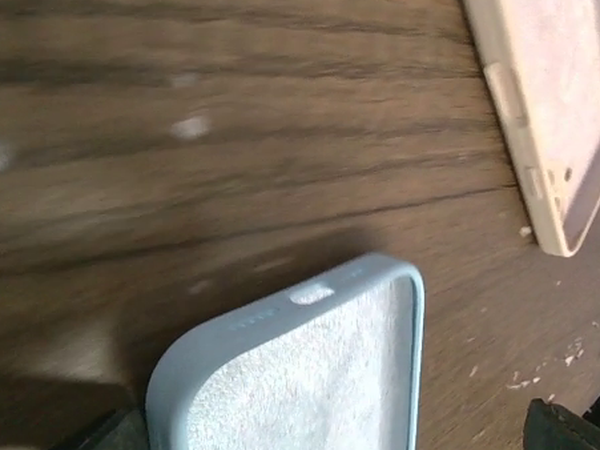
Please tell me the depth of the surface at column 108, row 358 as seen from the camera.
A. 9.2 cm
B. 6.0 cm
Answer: A
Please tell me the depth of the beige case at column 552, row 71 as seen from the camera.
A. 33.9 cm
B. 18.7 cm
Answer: B
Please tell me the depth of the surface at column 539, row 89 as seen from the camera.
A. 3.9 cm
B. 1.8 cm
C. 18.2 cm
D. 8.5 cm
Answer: C
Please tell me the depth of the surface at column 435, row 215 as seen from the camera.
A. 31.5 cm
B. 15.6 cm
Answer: B
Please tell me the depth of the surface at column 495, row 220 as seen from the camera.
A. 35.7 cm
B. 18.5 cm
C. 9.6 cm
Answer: B
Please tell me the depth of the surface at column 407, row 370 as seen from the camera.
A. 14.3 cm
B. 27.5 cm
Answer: A
